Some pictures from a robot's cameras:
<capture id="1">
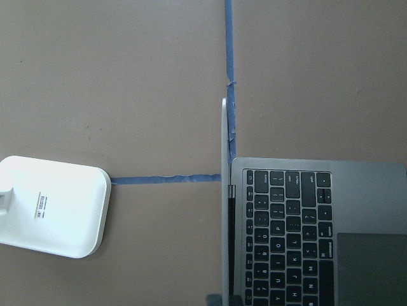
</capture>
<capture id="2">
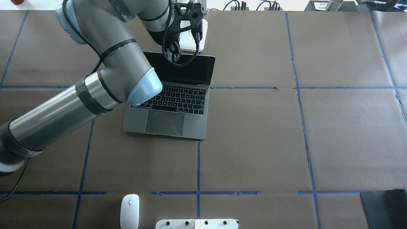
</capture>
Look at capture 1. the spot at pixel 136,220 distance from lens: 16 inches.
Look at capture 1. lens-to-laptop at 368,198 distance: 14 inches.
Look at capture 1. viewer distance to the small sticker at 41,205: 16 inches.
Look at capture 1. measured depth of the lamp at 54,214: 16 inches.
